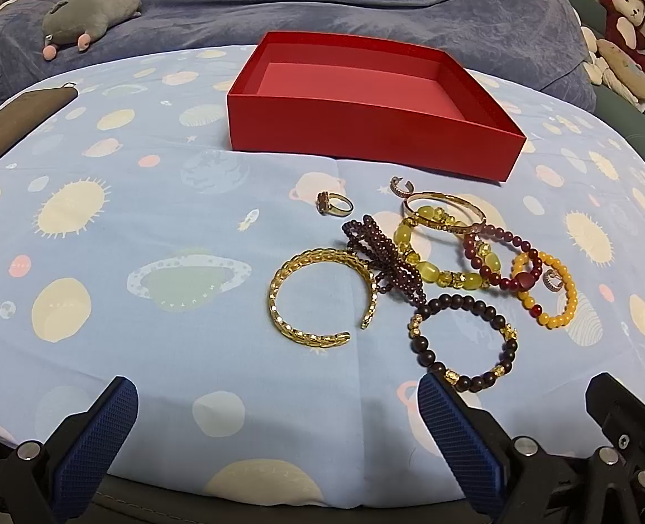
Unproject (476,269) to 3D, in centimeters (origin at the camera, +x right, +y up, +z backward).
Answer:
(9.6, -0.4, -19.8)

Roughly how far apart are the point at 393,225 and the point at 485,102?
201 mm

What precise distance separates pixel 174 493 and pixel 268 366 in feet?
0.249

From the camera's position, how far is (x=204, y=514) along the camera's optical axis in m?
0.105

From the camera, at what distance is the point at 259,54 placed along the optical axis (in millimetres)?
332

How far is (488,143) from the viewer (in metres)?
0.243

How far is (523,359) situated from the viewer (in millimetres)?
171

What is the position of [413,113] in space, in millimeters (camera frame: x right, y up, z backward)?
(69, 108, -229)

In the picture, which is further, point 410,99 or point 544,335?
point 410,99

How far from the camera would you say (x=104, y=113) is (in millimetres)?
313

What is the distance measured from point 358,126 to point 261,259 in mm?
125

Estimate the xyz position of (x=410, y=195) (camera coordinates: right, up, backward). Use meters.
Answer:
(0.065, 0.048, -0.243)

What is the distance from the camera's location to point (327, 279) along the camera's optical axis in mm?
192

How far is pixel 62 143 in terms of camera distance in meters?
0.273

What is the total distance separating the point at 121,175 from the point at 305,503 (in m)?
0.263

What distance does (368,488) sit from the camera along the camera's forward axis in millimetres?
123

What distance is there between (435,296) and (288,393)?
99 mm

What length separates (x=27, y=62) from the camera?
0.660 metres

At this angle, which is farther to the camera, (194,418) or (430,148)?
(430,148)

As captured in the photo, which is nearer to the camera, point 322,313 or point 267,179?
point 322,313

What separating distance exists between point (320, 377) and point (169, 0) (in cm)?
150.1

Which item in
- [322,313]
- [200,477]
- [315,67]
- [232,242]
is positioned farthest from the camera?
[315,67]

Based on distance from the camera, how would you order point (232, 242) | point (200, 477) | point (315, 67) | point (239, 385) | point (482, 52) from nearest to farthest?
point (200, 477) < point (239, 385) < point (232, 242) < point (315, 67) < point (482, 52)
